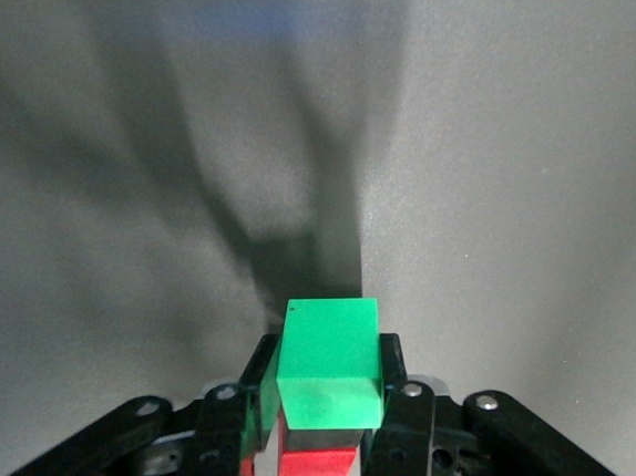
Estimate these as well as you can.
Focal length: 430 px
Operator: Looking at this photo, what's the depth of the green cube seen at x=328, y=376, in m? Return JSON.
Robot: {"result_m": 0.138}
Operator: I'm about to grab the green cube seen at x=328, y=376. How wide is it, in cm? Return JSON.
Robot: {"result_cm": 3.3}
